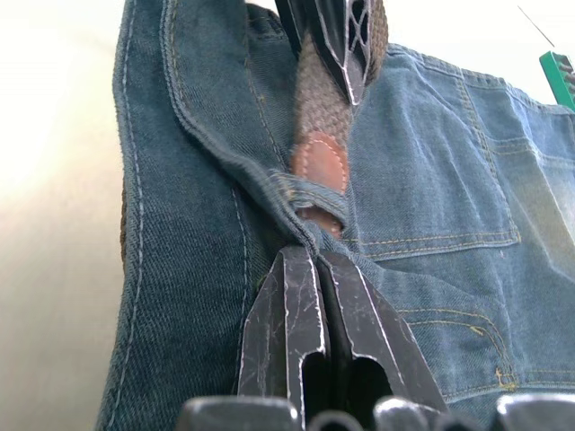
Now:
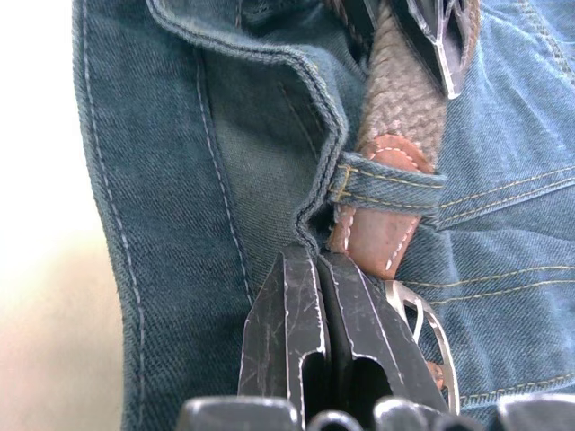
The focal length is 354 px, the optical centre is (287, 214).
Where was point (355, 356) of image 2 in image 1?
on the gripper
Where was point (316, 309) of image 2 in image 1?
on the gripper
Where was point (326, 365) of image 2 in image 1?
on the gripper
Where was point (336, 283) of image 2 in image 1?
on the gripper
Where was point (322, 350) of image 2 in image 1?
on the gripper
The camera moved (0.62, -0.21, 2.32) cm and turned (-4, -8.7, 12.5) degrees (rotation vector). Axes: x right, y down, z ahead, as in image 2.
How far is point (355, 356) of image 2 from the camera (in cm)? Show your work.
Same point in image 1: it moves with the camera, so can't triangulate
Depth ≈ 5.8 cm
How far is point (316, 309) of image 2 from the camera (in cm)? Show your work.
Same point in image 1: it moves with the camera, so can't triangulate
Depth ≈ 6.5 cm
